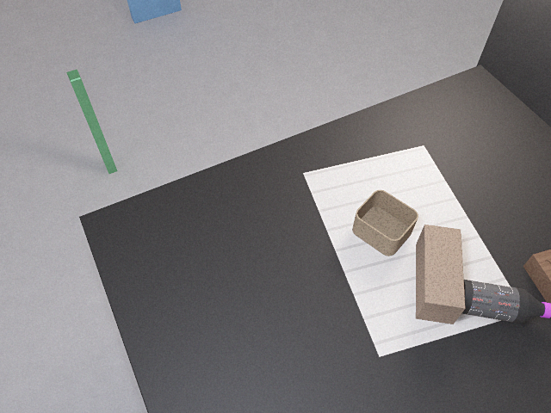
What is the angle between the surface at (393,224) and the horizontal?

0°

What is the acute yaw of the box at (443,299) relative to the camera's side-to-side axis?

81°

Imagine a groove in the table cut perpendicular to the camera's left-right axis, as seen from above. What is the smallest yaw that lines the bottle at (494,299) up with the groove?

80°

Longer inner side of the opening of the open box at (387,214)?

4.2 in

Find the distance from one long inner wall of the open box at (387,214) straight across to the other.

3.7 in

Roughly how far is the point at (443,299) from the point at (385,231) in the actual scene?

9.1 in

